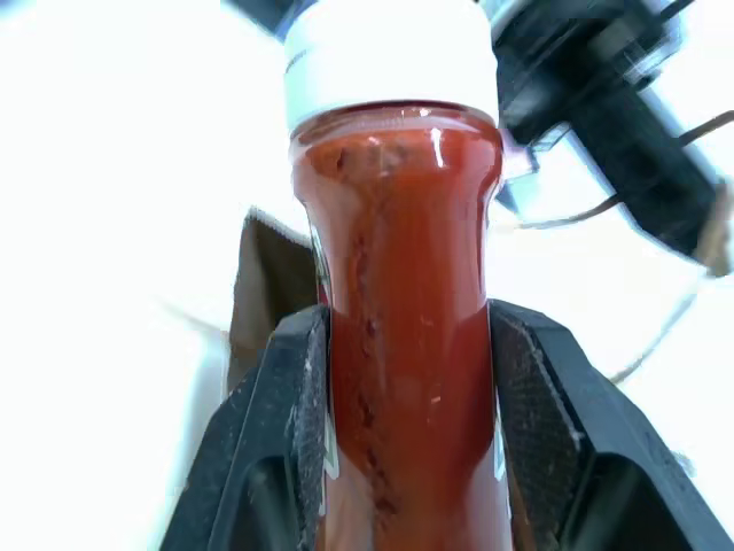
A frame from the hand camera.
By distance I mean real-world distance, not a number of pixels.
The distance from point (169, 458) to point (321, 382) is 18.9 cm.
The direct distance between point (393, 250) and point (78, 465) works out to 20.8 cm.
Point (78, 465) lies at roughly 20.5 cm from the camera.
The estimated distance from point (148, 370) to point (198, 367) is 2.9 cm.
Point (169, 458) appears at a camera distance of 23.1 cm.
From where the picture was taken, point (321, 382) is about 8.4 cm away.
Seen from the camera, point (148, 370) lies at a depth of 25.2 cm.
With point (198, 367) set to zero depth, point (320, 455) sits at -19.1 cm.
